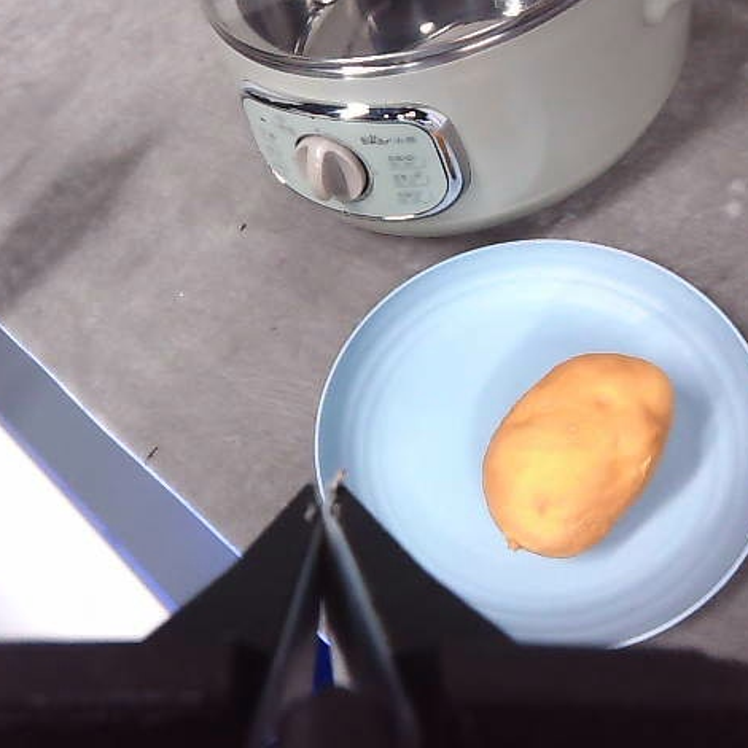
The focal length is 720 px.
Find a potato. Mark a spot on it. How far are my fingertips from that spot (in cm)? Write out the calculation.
Where the fingertips would meet: pixel (324, 502), depth ~ 13.4 cm
Potato: pixel (578, 449), depth ~ 27.8 cm
Forward = object depth - fingertip depth = 27.8 - 13.4 = 14.4 cm
Right of the fingertips ~ 9.8 cm
Down from the fingertips ~ 0.7 cm
Distance = sqrt(forward**2 + right**2 + down**2) = sqrt(14.4**2 + 9.8**2 + 0.7**2) = 17.4 cm
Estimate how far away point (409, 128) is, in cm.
31.5
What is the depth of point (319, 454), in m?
0.357
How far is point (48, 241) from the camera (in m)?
0.522
